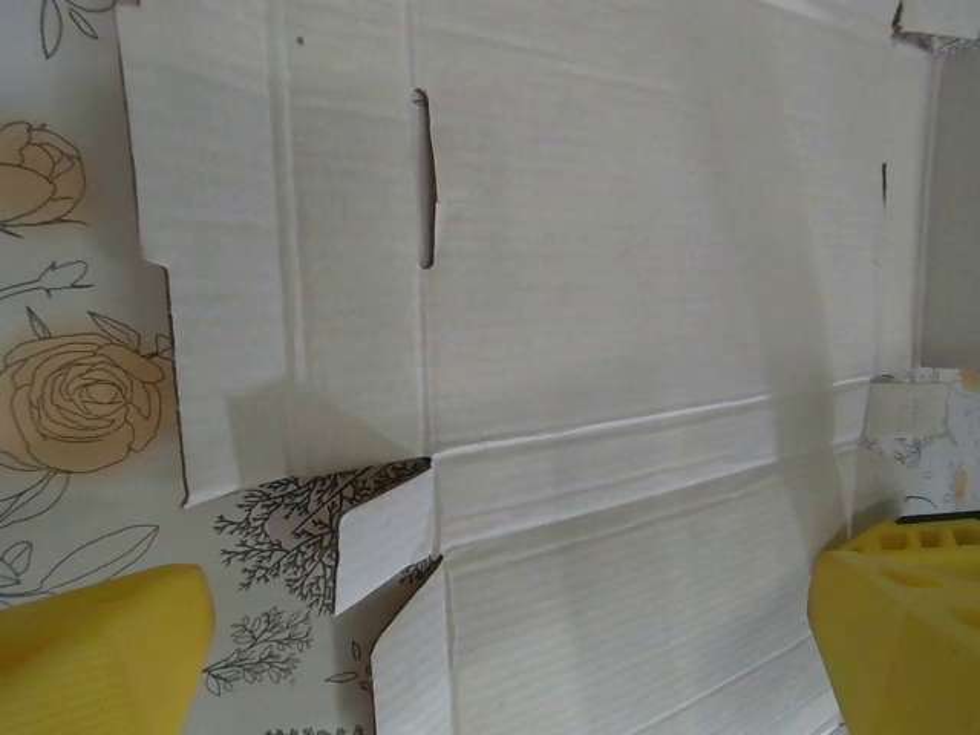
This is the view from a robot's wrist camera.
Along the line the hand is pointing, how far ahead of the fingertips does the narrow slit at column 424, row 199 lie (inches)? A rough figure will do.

3

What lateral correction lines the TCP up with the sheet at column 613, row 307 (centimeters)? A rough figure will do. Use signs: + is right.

+3

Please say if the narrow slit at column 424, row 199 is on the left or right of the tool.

left

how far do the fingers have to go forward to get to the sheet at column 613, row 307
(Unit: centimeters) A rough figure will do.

9

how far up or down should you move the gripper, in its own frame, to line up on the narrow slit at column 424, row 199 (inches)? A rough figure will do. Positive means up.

+2

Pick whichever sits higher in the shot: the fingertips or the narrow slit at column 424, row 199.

the narrow slit at column 424, row 199

